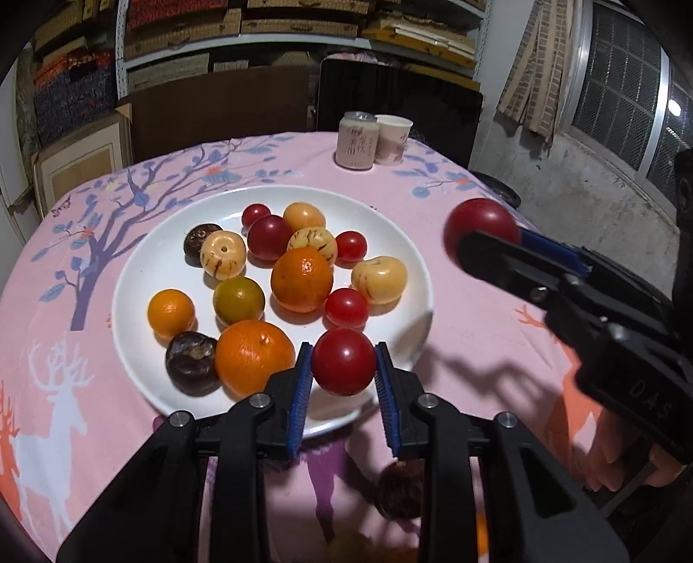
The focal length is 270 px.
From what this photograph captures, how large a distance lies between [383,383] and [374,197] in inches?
11.96

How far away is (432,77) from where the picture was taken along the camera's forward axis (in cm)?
99.6

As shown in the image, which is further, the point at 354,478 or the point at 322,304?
the point at 322,304

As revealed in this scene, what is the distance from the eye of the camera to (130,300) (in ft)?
0.518

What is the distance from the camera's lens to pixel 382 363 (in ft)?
0.337

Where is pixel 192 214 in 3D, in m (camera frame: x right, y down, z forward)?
(-0.154, -0.073, 0.236)

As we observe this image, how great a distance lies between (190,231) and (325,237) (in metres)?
0.127

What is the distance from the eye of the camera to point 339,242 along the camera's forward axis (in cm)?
23.0

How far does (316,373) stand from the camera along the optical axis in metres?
0.107

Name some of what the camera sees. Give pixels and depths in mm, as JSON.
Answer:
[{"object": "dark brown fruit", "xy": [400, 489], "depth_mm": 112}, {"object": "plum", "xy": [481, 218], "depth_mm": 98}, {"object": "white oval plate", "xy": [173, 264], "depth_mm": 209}, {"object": "small red tomato", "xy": [344, 361], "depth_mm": 103}, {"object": "paper cup", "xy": [392, 140], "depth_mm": 396}, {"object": "pink deer-print tablecloth", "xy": [468, 328], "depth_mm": 214}]

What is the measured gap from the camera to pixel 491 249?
87 mm

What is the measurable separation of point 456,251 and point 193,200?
13.22 inches

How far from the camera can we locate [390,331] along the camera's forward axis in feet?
0.628

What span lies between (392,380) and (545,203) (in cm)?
156.0

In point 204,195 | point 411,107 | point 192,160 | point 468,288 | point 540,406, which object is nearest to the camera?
point 540,406

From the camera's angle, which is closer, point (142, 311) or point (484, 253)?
point (484, 253)

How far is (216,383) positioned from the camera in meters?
0.148

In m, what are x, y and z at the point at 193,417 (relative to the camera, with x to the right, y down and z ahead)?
(-0.046, 0.041, 0.066)
